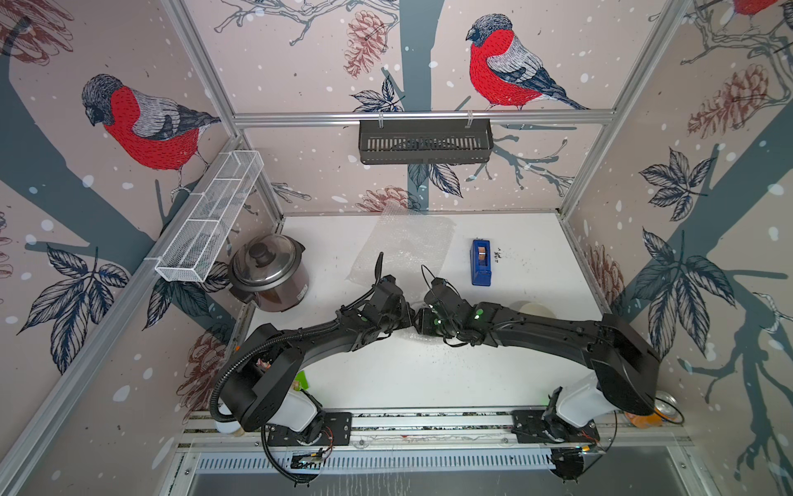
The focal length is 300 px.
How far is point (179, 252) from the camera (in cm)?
70.6
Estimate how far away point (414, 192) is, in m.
1.212
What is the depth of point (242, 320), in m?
1.001
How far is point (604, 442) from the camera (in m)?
0.729
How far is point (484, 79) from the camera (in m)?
0.896
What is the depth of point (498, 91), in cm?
91.8
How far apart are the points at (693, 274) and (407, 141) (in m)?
0.877
